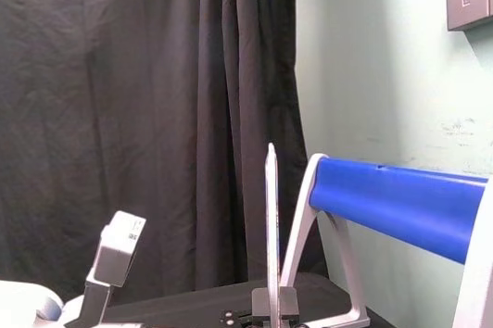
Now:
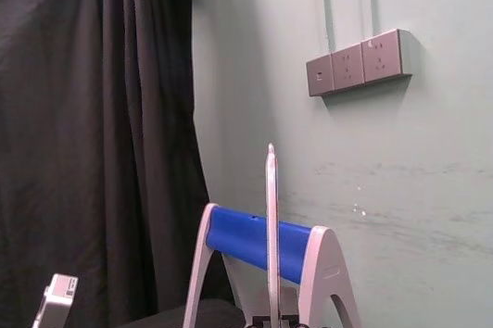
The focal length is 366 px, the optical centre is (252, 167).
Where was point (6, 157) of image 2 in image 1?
[107, 111]
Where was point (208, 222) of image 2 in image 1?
[313, 177]
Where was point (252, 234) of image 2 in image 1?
[378, 190]
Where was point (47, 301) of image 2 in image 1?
[103, 245]
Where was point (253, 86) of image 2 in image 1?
[367, 31]
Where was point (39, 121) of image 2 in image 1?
[137, 75]
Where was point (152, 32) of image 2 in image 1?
out of view
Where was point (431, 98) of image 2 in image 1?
out of view
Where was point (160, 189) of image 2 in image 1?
[255, 146]
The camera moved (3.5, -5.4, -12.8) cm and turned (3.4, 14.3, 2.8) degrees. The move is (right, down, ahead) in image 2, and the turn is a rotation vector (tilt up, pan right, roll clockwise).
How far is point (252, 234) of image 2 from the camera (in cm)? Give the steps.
In image 1: (378, 190)
Lens distortion: small
Corrected for the turn = (378, 190) rotated by (-3.4, -14.3, -2.8) degrees = (284, 207)
Disparity in x = 284 - 252 = 32 px
Pixels from centre = 284 - 252 = 32 px
Depth = (focal length * move right - pixels from centre * move ahead) / disparity = (366 * 3.5 - 32 * (-12.8)) / 32 = (1281 - (-409.6)) / 32 = 1690.6 / 32 = 52.8 cm
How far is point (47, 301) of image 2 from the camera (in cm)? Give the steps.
In image 1: (103, 245)
Lens distortion: small
Corrected for the turn = (103, 245) rotated by (-3.4, -14.3, -2.8) degrees = (-17, 293)
Disparity in x = -17 - 47 = -64 px
Pixels from centre = -17 - 252 = -269 px
Depth = (focal length * move right - pixels from centre * move ahead) / disparity = (366 * 3.5 - (-269) * (-12.8)) / (-64) = (1281 - 3443.2) / (-64) = -2162.2 / (-64) = 33.8 cm
